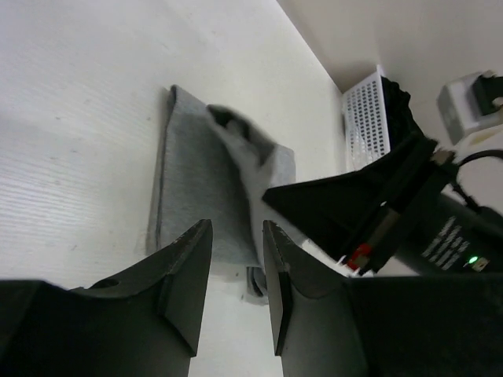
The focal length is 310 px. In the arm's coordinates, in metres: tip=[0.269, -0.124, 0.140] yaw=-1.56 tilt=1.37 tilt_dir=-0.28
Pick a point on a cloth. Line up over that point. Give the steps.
Cloth: at (218, 164)
Spot straight below the gripper: (96, 250)
Gap right in the image ≈ 0.119 m
Gap up in the image ≈ 0.109 m
Image right, in the arm's axes = (cos(yaw), sin(yaw)) = (cos(-1.56), sin(-1.56)) = (0.011, -1.000)
Image up, in the arm's axes = (-sin(yaw), cos(yaw)) = (1.000, 0.011)
Move = gap right × image right + gap up × image up = 0.119 × (0.011, -1.000) + 0.109 × (1.000, 0.011) = (0.110, -0.118) m
New position = tip + move = (0.269, -0.124) + (0.110, -0.118) = (0.379, -0.242) m
Distance to move = √(0.110² + (-0.118)²) = 0.161 m
Lined up already (within 0.02 m)? 0.161 ≥ 0.02, so no
